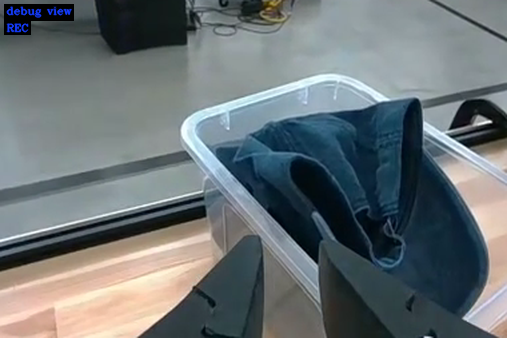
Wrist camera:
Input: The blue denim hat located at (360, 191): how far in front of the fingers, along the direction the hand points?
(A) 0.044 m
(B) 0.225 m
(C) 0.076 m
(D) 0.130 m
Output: B
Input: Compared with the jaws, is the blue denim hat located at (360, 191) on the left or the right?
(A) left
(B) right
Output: B
